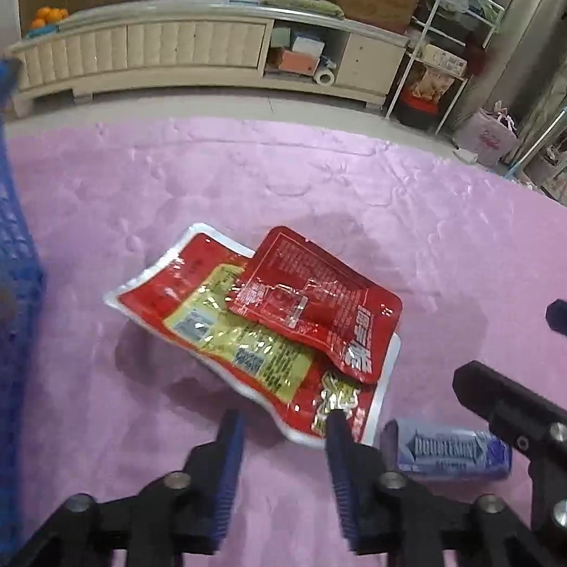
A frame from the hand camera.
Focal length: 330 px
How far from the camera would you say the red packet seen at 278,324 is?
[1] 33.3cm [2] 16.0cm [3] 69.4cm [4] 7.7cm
2
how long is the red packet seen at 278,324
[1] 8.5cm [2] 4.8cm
1
